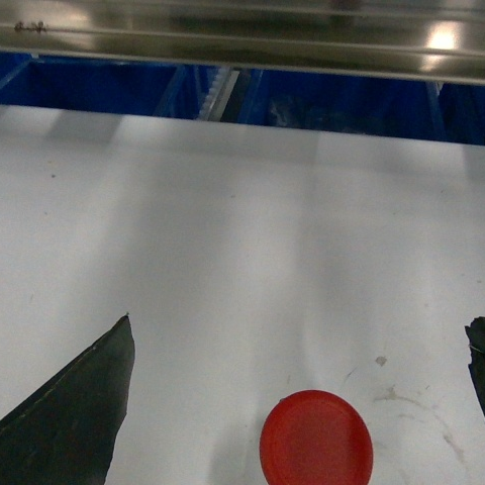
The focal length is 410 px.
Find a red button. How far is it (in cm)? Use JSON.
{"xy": [315, 439], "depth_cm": 13.5}
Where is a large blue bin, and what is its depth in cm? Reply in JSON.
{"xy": [292, 100], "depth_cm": 96.6}
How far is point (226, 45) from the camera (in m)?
0.220
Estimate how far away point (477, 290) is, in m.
0.241
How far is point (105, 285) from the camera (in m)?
0.250
